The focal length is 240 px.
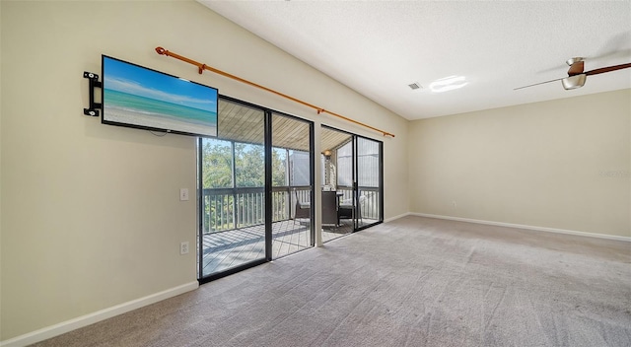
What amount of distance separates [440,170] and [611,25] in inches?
169

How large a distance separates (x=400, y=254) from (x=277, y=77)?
123 inches

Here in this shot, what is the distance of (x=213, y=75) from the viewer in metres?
2.55

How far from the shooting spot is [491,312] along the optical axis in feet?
6.63

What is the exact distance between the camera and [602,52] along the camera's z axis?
10.4ft

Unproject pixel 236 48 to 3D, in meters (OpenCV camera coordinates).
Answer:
(-0.93, -1.47, 2.76)

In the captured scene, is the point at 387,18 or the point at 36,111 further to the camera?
the point at 387,18

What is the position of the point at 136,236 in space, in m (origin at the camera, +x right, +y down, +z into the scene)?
(-1.57, 0.55, 2.06)

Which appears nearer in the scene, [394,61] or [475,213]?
[394,61]

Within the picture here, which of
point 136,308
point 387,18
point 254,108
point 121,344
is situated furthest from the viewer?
point 254,108

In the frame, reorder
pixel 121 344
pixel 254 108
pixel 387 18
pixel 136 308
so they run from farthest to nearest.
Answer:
1. pixel 254 108
2. pixel 387 18
3. pixel 136 308
4. pixel 121 344

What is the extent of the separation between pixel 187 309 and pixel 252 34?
3066 mm

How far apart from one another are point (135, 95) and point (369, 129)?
430cm

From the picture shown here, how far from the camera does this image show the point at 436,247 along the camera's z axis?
385 centimetres

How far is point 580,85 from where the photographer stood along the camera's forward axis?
3.41 m

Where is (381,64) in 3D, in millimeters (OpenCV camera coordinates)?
(1010, -1679, 3625)

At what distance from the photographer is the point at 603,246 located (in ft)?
13.0

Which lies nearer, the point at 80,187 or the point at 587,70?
the point at 80,187

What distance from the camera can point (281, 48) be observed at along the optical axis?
10.7ft

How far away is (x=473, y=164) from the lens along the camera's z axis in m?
6.05

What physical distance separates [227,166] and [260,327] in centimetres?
180

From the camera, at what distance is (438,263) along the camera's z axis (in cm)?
316

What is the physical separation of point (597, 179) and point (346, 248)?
530 centimetres
